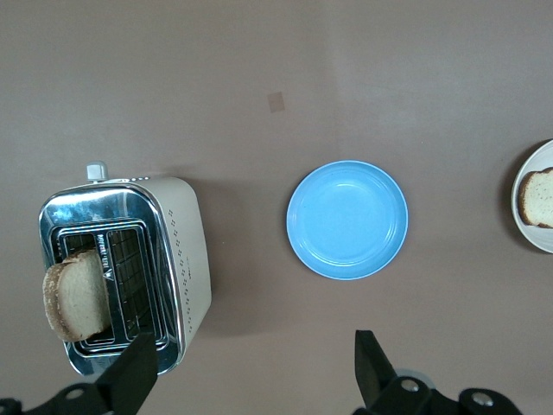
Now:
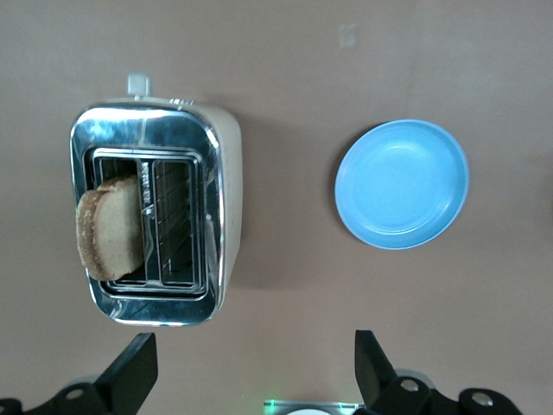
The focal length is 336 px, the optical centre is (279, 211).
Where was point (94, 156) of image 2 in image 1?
[59, 234]
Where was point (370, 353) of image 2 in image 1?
on the gripper
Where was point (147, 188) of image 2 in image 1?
[105, 256]
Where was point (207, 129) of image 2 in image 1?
[148, 199]
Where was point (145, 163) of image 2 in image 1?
[100, 235]
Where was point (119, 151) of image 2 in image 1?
[79, 228]
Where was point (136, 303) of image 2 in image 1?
[108, 360]
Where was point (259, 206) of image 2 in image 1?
[225, 257]
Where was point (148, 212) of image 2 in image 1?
[108, 275]
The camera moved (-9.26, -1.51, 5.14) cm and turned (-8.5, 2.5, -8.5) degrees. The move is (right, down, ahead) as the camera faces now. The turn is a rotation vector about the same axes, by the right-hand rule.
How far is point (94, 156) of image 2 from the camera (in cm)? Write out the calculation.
Match in image 1: (59, 234)
Lens distortion: small
With the camera's turn undone = (59, 234) rotated by (8.5, -2.5, 8.5) degrees = (38, 149)
Shift in x = 38 - 94 = -56 px
Pixels from centre = 38 - 279 = -241 px
Depth = (focal length * move right - pixels from centre * move ahead) / shift = (336 * (-9.26) - (-241) * 5.14) / (-56) = (-3111.36 - (-1238.74)) / (-56) = -1872.62 / (-56) = 33.4 cm
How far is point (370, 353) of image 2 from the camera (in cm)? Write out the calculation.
Match in image 1: it moves with the camera, so can't triangulate
Estimated depth ~ 12.6 cm
